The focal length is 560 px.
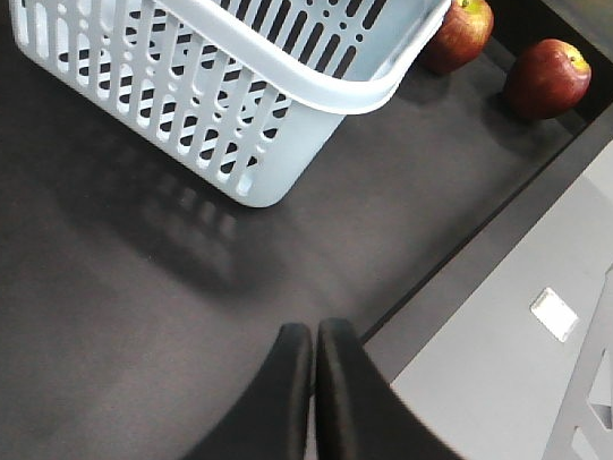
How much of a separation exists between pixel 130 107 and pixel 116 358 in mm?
165

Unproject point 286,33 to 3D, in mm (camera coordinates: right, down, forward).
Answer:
(-17, -164, 466)

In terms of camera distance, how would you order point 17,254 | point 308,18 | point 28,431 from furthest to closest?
point 308,18, point 17,254, point 28,431

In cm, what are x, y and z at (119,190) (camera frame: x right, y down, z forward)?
(-12.4, -2.6, 37.5)

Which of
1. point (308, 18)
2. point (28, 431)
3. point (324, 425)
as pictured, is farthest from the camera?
point (308, 18)

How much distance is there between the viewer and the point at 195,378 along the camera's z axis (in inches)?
12.87

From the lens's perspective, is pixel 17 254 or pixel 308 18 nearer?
pixel 17 254

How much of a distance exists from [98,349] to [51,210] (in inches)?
3.74

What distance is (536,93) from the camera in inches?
22.16

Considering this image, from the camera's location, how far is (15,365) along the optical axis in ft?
0.966

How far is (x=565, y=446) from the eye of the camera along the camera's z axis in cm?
44.9

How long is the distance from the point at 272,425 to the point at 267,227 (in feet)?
1.083

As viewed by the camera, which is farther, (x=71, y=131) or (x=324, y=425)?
(x=71, y=131)

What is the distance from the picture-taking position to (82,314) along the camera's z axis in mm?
322

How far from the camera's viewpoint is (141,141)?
40.4 centimetres

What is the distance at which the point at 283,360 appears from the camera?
0.096 metres

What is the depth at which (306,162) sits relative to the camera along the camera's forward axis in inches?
14.41

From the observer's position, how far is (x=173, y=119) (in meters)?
0.362

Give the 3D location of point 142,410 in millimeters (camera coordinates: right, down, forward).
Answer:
(-88, 97, 307)

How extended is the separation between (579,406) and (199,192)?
33.3cm

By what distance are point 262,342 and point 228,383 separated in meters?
0.035

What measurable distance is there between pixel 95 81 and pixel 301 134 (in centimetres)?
15.3

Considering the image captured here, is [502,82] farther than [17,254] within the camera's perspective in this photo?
Yes
